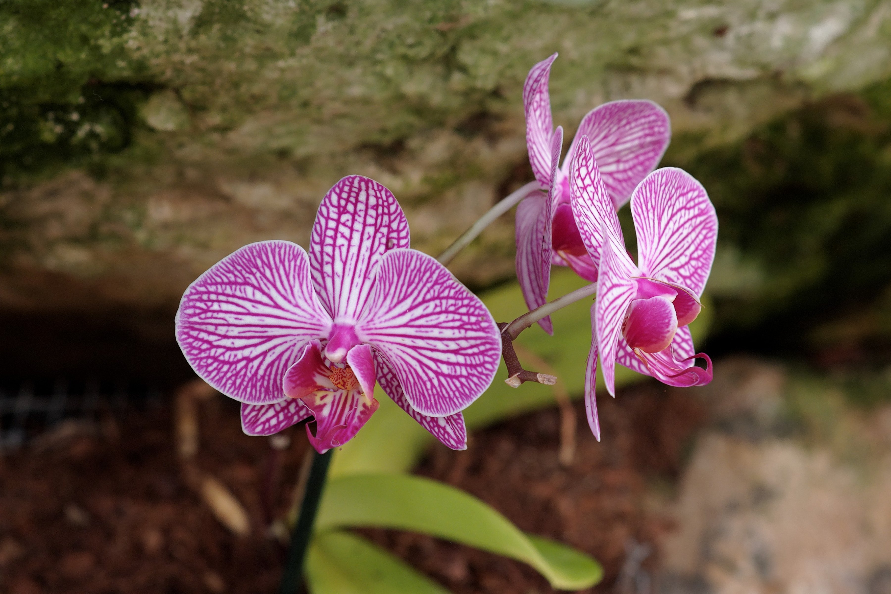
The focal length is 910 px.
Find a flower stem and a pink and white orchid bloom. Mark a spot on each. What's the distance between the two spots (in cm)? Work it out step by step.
Flower stem: at (486, 221), depth ~ 25.3 cm
Pink and white orchid bloom: at (339, 325), depth ~ 23.1 cm
Offset in the image plane ~ 4.7 cm
Depth offset = 25.3 - 23.1 = 2.2 cm
Straight-line distance = sqrt(offset in the image plane**2 + depth offset**2) = sqrt(4.7**2 + 2.2**2) = 5.2 cm
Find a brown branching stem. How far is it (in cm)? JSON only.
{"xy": [517, 366], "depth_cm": 23.0}
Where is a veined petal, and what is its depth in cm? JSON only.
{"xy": [537, 241], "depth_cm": 25.5}
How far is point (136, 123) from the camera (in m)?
0.295
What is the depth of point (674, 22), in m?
0.321
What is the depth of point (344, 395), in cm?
23.1
